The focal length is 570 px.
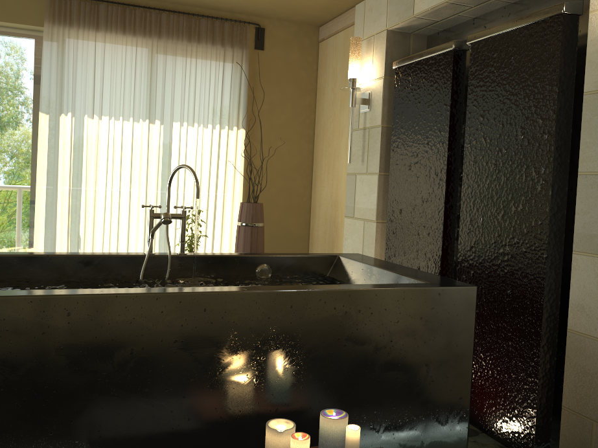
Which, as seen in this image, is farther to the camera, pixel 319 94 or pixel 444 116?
pixel 319 94

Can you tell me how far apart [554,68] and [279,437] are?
1.83 meters

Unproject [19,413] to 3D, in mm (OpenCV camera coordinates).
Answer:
(-873, 592, 1793)

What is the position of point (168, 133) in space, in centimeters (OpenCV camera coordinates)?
(-114, -80, 498)

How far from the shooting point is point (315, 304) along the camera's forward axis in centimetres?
214

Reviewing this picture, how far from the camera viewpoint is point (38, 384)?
5.93 ft

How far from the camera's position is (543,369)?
246cm

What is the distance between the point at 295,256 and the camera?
315cm

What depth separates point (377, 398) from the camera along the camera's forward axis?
2.27 m

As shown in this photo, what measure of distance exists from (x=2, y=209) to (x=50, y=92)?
1.06 meters

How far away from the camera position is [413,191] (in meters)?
3.37

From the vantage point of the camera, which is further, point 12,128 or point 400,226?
point 12,128

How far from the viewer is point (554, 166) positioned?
2404mm

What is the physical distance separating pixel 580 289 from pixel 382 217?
5.30 feet

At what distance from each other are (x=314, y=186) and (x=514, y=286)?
121 inches

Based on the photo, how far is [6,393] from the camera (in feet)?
5.82

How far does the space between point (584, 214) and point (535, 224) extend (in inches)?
10.7

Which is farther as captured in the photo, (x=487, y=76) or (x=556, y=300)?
(x=487, y=76)

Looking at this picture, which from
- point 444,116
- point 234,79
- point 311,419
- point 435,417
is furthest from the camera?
point 234,79

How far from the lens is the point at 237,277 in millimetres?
3001

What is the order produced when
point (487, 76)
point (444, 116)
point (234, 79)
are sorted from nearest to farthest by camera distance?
point (487, 76) → point (444, 116) → point (234, 79)

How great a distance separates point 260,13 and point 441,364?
3.80m

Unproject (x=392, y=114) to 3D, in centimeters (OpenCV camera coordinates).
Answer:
(59, -68, 359)
